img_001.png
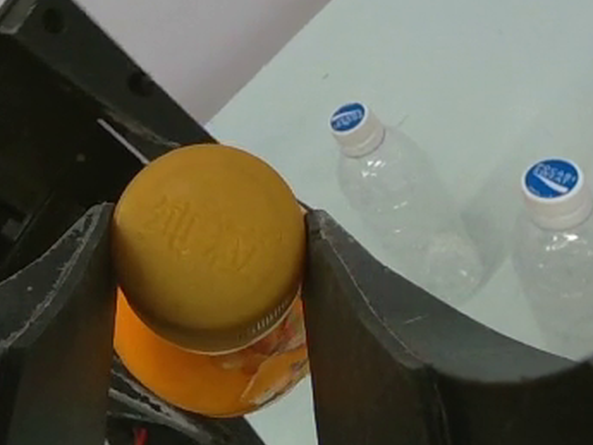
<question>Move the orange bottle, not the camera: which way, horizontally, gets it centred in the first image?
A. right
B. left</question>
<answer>A.</answer>
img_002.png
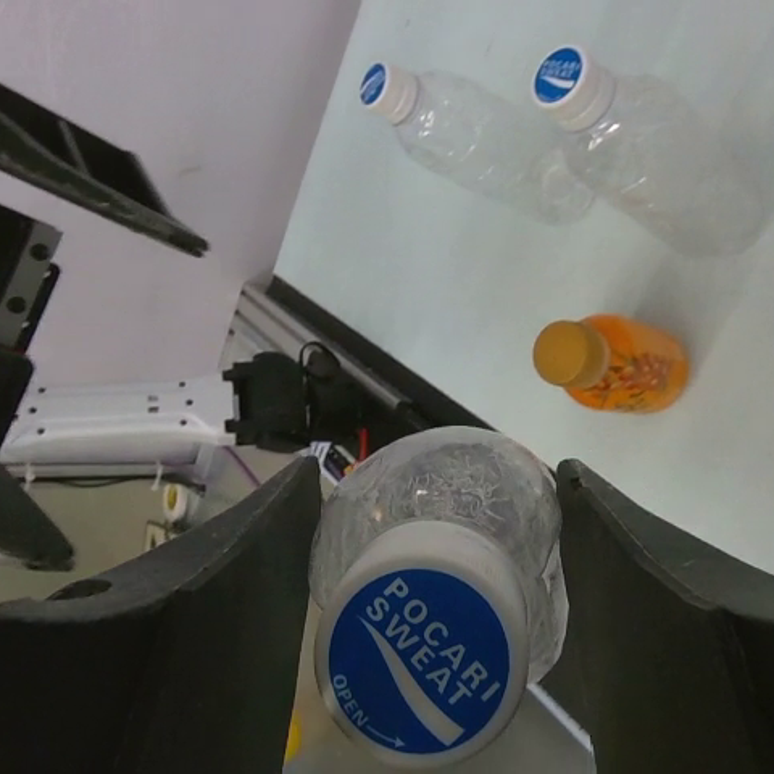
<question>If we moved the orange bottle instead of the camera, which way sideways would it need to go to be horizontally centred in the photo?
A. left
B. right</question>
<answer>A.</answer>
